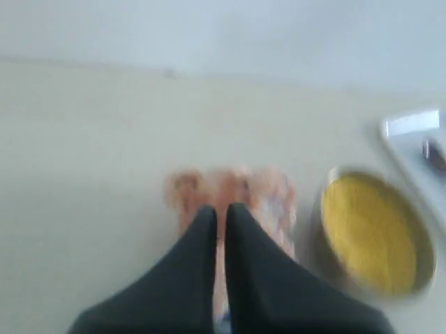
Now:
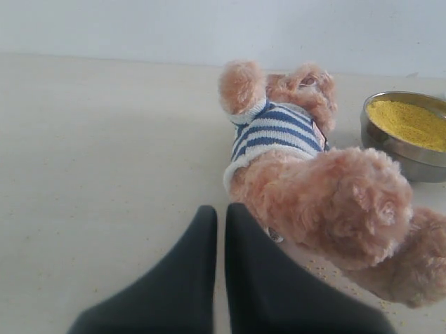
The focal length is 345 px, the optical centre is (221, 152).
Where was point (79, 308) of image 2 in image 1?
out of view
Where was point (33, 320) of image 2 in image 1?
out of view
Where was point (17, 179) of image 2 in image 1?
out of view
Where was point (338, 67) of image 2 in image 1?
[278, 101]
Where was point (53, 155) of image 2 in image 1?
out of view
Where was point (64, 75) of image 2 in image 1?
out of view
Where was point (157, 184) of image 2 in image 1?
out of view
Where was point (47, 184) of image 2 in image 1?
out of view
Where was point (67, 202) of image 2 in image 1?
out of view
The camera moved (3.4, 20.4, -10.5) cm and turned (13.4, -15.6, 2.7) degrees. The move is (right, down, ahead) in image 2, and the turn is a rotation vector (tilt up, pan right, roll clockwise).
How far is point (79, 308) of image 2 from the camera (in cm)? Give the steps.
Same point in image 1: out of view, so can't triangulate
Estimated depth ~ 26.5 cm
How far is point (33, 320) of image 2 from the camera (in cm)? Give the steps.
Same point in image 1: out of view, so can't triangulate
Estimated depth ~ 25.5 cm
